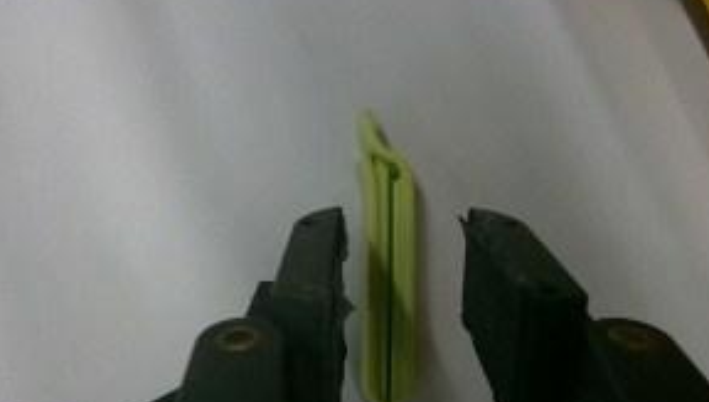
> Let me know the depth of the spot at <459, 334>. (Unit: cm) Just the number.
12.5
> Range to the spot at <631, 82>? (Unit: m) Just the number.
0.143
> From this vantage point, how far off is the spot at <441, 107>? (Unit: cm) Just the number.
13.8
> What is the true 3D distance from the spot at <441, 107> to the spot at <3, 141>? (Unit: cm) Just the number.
10.6
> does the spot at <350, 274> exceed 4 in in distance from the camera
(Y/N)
Y
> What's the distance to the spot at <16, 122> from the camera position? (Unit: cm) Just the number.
12.9
